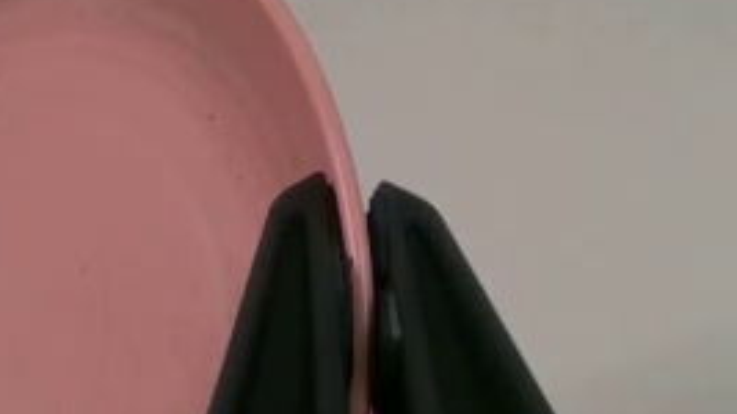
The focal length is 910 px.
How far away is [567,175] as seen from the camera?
46.0cm

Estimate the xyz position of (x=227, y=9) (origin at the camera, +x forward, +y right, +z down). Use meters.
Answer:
(0.140, -0.022, -0.031)

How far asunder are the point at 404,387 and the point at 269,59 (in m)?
0.059

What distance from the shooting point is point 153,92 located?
15.3 centimetres

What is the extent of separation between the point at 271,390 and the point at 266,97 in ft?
0.199

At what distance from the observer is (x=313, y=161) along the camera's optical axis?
123 millimetres

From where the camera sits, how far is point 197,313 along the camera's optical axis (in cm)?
14.4

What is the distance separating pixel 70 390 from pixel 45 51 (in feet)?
0.206

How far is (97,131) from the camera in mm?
159

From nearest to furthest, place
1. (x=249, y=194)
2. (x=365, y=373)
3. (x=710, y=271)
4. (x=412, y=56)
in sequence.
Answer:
(x=365, y=373) < (x=249, y=194) < (x=710, y=271) < (x=412, y=56)

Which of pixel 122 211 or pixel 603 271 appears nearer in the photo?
pixel 122 211

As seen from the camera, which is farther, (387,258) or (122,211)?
(122,211)

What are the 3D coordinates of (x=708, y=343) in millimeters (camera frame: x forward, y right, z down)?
(371, 134, 55)

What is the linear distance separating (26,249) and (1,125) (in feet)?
0.082

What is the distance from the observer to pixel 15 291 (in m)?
0.163

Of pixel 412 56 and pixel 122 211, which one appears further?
pixel 412 56

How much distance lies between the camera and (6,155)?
0.168 metres

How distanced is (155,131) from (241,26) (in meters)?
0.027

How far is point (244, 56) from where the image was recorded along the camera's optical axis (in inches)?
5.51

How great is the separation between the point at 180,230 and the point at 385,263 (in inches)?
2.11

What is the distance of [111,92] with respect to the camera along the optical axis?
0.518 ft

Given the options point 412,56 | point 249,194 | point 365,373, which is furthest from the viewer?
point 412,56

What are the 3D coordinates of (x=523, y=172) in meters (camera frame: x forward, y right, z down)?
(0.470, 0.077, -0.017)
